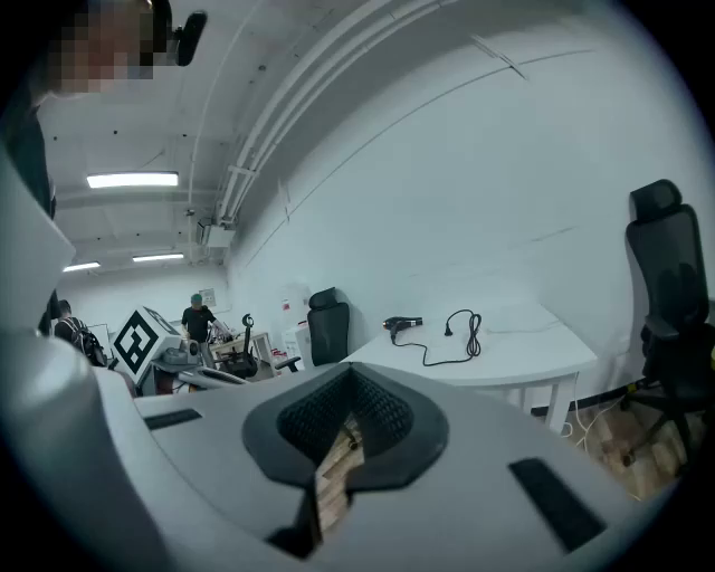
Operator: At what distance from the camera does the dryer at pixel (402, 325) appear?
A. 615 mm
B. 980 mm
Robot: B
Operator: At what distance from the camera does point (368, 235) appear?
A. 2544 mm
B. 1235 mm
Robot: B
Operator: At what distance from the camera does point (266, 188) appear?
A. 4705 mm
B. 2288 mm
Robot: B
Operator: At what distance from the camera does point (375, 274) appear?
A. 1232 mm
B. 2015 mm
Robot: A
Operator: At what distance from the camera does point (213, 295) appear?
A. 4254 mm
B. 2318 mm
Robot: A
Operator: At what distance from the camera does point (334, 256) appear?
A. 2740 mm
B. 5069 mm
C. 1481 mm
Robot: C
